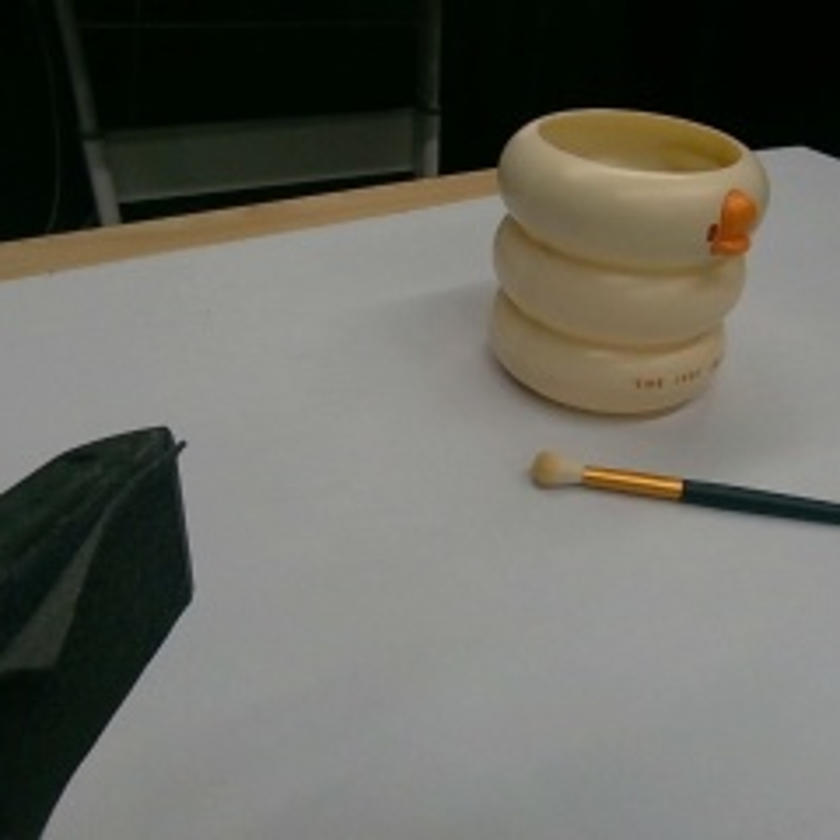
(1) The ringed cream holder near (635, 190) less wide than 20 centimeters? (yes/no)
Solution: Yes
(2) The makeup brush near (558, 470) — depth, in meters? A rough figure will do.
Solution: 0.27 meters
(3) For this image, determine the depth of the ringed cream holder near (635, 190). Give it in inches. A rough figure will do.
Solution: 10 inches
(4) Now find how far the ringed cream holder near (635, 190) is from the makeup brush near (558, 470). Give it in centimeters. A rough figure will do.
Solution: 10 centimeters
